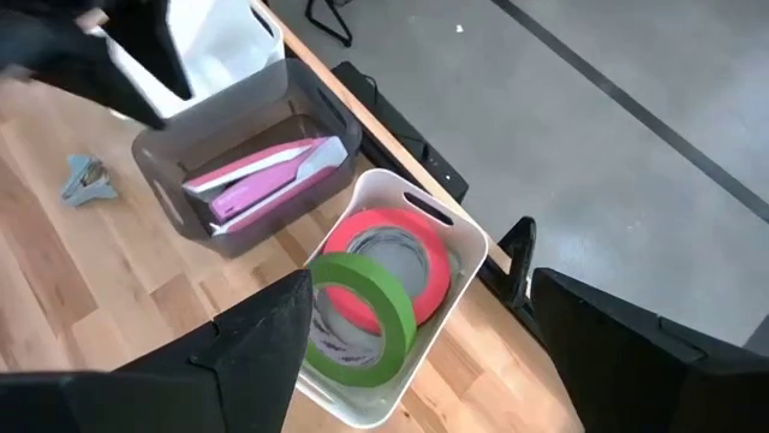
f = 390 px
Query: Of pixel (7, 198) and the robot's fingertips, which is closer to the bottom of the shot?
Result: The robot's fingertips are nearer the bottom of the shot than pixel (7, 198).
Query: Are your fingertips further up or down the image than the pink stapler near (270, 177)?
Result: In the image, the fingertips appear further down.
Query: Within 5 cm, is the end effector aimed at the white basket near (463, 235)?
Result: no
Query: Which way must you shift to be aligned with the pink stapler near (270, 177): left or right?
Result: Left, as far as I can tell.
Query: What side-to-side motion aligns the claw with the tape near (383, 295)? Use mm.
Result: Approximately 17 mm to the left.
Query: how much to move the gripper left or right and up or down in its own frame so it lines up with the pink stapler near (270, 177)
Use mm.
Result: The alignment correction needed for the pink stapler near (270, 177) in the tool frame is 141 mm to the left and 51 mm down.
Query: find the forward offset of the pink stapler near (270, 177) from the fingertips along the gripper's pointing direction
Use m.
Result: Close to 0.312 m.
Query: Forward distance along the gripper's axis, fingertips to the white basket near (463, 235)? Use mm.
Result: 246 mm ahead.
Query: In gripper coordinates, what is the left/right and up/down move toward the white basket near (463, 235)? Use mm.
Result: Move 56 mm to the right and 90 mm down.
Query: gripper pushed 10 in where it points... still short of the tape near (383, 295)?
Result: no
